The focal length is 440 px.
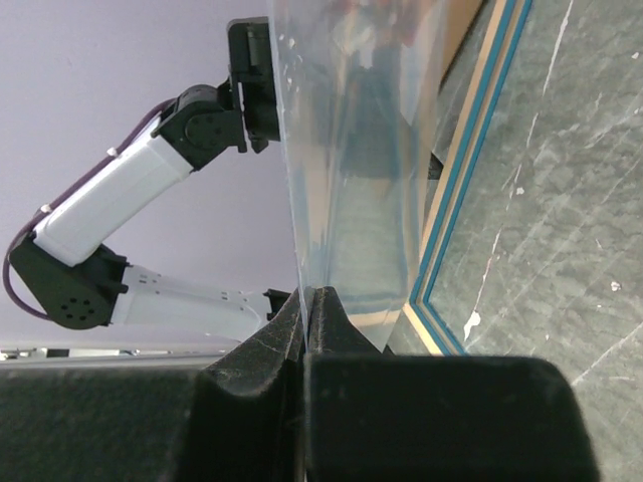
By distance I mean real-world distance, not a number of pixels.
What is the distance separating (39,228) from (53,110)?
14.24 inches

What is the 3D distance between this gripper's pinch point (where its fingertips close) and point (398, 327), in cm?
42.2

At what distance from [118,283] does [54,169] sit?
0.37m

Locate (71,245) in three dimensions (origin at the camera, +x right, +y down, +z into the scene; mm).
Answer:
(-266, 5, 470)

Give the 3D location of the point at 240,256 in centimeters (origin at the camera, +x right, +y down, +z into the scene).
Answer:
(-16.5, 3.2, 90.0)

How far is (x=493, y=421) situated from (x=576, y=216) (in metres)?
0.32

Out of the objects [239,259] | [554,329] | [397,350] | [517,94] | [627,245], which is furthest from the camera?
[239,259]

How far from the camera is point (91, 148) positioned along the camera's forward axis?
0.76m

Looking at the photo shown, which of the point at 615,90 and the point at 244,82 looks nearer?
the point at 615,90

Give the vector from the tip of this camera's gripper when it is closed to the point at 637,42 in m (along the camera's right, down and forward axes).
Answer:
(0.199, -0.142, 0.114)

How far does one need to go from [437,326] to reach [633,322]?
0.22 meters

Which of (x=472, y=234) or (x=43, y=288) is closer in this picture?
(x=472, y=234)

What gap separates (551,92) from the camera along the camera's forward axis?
0.33 m

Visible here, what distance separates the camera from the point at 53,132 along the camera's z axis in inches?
28.90

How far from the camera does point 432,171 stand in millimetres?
474

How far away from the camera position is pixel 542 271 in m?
0.33

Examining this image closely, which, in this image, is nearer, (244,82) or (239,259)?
(244,82)

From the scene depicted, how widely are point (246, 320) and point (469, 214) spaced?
33.0 centimetres

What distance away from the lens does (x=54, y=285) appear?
1.557 feet

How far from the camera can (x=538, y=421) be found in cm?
3.0

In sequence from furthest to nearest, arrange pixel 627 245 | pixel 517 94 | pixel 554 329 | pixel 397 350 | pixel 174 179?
pixel 397 350 → pixel 174 179 → pixel 517 94 → pixel 554 329 → pixel 627 245

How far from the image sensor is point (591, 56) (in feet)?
0.97

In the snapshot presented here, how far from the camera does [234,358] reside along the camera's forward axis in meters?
0.08

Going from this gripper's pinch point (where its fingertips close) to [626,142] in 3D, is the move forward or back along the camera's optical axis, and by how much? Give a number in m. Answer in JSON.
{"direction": "forward", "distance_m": 0.118}

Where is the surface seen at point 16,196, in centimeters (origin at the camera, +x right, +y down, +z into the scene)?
(-53.0, -7.8, 76.6)

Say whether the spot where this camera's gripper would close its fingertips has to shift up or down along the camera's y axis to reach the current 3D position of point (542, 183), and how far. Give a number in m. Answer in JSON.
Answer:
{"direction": "up", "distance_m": 0.063}

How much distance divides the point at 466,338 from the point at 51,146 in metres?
0.73
